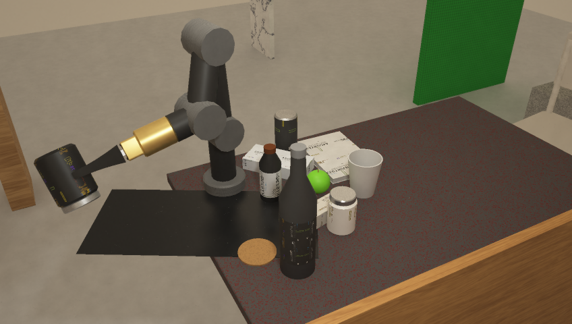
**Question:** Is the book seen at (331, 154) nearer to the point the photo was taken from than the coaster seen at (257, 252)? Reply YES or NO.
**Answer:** NO

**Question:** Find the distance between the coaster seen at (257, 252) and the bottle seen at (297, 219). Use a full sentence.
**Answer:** The coaster seen at (257, 252) and the bottle seen at (297, 219) are 0.6 ft apart.

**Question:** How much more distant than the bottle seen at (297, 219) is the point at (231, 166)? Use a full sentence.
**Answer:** From the camera, the point at (231, 166) is more distant than the bottle seen at (297, 219) by 1.0 ft.

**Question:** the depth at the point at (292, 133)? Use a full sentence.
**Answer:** The distance from the camera to the point at (292, 133) is 4.7 ft.

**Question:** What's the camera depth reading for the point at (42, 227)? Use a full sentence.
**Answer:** The point at (42, 227) appears at a camera distance of 8.0 ft.

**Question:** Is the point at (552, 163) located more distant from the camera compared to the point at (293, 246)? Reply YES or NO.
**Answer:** YES

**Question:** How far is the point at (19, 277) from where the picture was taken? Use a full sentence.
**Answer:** The range from the camera to the point at (19, 277) is 7.1 ft.

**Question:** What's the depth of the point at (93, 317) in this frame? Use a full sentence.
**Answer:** The camera sees the point at (93, 317) at a depth of 6.5 ft.

